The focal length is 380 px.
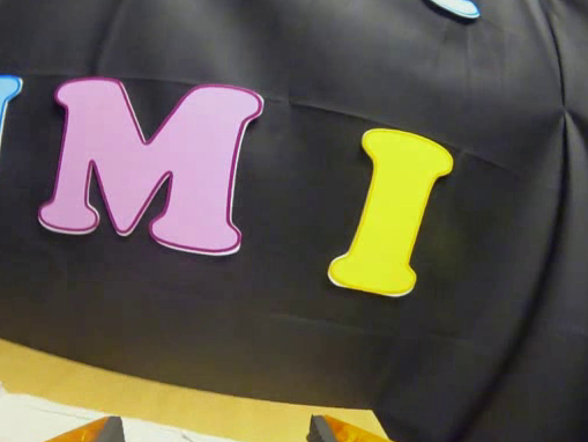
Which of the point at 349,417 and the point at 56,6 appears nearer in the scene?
the point at 56,6

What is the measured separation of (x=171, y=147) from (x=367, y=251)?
37.5 cm

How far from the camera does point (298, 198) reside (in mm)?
603

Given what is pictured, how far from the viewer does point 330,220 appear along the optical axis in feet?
2.017

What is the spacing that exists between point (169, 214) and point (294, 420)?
477 millimetres

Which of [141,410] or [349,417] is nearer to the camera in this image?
[141,410]

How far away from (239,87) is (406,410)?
2.610 ft

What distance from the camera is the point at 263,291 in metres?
0.608

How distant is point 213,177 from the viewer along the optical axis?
56.0cm

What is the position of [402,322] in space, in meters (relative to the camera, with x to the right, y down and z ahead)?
(0.214, 0.209, 0.662)

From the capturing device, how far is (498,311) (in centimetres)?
70.4

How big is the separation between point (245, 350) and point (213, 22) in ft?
2.154

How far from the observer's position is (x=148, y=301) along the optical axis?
581 millimetres

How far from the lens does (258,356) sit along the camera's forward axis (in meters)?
0.626

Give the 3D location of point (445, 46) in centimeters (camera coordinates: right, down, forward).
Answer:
(31.4, -38.8, 61.0)

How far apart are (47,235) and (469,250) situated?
2.572ft

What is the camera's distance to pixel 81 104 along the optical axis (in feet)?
1.675

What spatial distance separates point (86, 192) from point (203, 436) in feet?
1.594

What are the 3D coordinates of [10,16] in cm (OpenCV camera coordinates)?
(-50.5, -49.0, 45.6)

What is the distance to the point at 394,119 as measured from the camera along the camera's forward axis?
60.7cm
